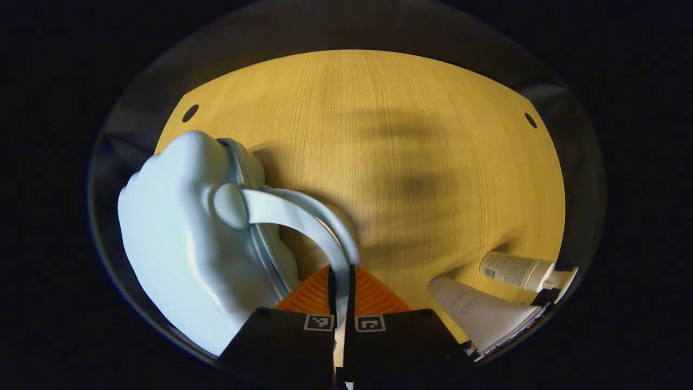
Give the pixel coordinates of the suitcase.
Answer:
[178,254]

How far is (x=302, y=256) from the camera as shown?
178 millimetres

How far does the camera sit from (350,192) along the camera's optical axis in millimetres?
184

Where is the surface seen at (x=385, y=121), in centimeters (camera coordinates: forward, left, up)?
(19.3, -4.9, 11.2)

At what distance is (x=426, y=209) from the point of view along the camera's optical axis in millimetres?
180

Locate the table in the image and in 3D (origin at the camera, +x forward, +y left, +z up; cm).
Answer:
(411, 135), at (19.0, -8.0, 9.0)

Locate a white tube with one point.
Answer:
(482, 313)

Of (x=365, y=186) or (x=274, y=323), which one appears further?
(x=365, y=186)

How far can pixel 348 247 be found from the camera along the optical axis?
0.452ft

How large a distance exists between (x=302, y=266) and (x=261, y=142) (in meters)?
0.180

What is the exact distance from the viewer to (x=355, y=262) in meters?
0.136

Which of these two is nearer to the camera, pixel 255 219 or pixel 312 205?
pixel 255 219

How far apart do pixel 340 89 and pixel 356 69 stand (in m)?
0.068

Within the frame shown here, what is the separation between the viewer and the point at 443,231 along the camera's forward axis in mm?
176

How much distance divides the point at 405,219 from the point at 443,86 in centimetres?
26.7

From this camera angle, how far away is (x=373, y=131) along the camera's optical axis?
0.629 ft

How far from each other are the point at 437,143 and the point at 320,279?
21.3cm

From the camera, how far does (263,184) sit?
164 millimetres

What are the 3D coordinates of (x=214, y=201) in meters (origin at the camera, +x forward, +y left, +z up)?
(0.093, 0.090, -0.002)
